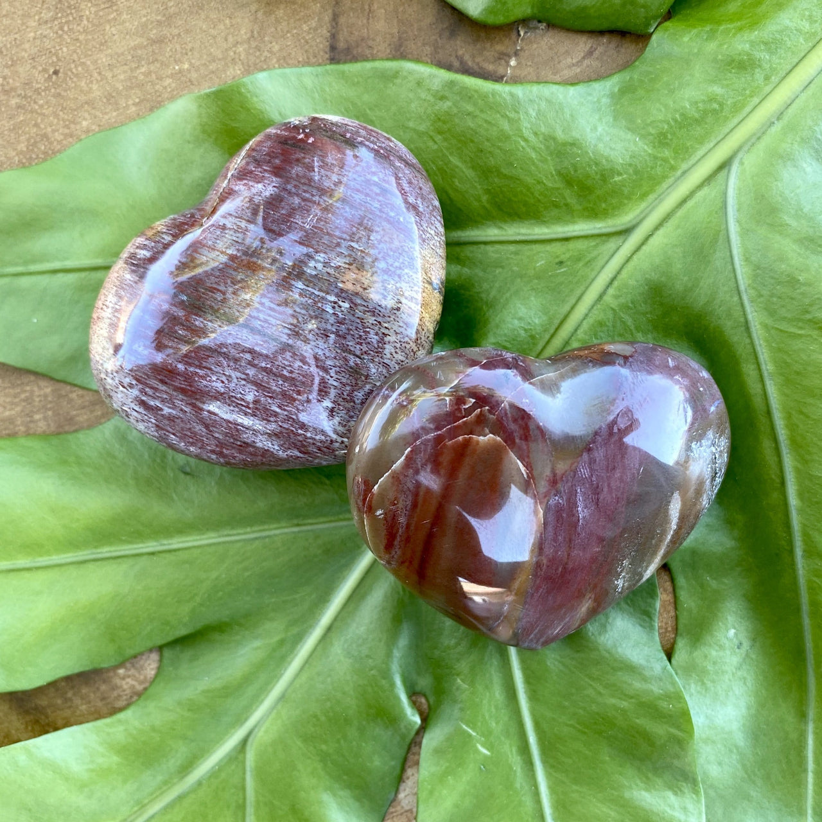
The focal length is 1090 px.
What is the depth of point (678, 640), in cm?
24.7
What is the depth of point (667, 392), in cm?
21.1
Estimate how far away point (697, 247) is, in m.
0.24
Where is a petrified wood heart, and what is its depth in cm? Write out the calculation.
Location: (535, 478)
Endpoints: (354, 517), (729, 438)
Size in pixels = sqrt((729 - 354)^2 + (517 - 438)^2) = 383 px
Physical size ≈ 7.3 cm
Distance from the camera = focal length * physical size / size in pixels = 1090 * 7.3 / 383 = 20.8 cm
